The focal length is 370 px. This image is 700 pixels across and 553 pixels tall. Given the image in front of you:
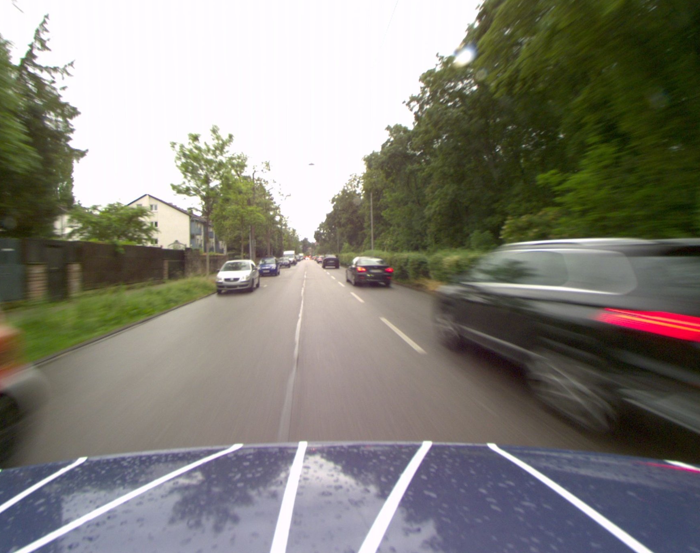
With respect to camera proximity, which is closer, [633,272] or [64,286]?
[633,272]

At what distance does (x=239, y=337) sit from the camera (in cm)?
750

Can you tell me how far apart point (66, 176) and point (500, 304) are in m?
26.1

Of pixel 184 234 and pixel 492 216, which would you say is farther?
pixel 184 234

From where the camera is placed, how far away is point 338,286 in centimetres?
1862

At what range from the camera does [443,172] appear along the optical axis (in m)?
27.6

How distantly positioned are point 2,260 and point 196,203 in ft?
30.2

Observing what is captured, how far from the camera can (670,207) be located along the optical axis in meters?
14.0

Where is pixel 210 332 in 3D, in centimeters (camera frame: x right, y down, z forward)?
(-319, 126, 801)

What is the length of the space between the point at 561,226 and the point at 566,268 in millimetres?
17446

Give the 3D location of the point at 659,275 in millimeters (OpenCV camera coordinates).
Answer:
(2104, -14, 2854)

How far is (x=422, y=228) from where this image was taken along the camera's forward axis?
38808mm

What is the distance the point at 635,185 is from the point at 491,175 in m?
15.0

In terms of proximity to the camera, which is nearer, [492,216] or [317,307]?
[317,307]

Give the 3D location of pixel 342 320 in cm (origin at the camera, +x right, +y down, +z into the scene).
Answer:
(-25, 110, 933)

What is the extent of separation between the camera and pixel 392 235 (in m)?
53.2

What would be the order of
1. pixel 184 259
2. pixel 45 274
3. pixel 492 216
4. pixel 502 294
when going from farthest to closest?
pixel 492 216 → pixel 184 259 → pixel 45 274 → pixel 502 294

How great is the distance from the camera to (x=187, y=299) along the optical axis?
12905 mm

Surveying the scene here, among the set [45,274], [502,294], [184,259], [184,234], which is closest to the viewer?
[502,294]

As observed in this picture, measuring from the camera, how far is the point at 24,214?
9.97 meters

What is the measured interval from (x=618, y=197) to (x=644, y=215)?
3405 millimetres

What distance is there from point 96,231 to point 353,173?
203 feet

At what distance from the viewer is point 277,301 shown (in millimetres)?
12980
